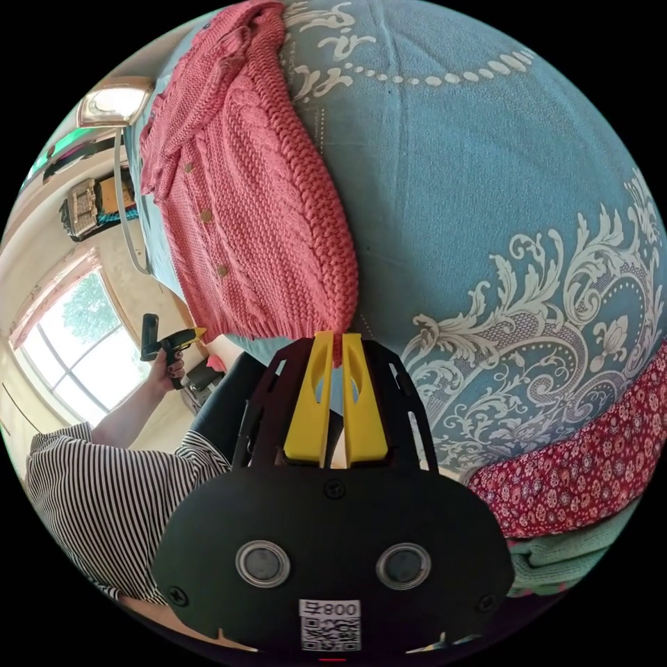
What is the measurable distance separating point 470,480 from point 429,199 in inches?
11.50

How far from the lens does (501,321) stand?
11.3 cm

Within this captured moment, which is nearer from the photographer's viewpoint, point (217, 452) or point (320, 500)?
point (320, 500)

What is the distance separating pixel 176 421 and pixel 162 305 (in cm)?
227.3

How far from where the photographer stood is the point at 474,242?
0.099 meters

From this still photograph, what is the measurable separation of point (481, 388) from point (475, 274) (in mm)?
108

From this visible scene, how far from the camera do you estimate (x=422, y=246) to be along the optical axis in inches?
4.78

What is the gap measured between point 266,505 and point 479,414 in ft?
0.704

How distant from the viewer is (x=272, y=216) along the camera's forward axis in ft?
0.526

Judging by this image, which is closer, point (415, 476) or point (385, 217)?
point (415, 476)

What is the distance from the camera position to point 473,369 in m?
0.147

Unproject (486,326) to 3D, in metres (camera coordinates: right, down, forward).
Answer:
(0.115, -0.009, 0.123)

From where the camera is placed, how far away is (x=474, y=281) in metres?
0.113

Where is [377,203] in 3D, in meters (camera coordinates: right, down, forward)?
(0.030, -0.099, 0.120)

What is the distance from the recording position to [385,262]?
5.68 inches

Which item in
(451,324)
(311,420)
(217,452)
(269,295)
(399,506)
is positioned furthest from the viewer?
(217,452)

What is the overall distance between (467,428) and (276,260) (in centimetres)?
28.5

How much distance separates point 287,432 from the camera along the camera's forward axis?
65 millimetres

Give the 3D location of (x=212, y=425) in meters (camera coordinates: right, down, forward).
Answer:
(-0.282, 0.197, 0.365)

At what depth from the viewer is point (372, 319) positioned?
0.596 ft

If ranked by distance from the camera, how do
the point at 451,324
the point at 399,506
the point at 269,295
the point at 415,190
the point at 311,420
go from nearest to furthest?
the point at 399,506, the point at 311,420, the point at 415,190, the point at 451,324, the point at 269,295

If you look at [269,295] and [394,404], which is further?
[269,295]

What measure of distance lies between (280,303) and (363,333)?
0.103 meters
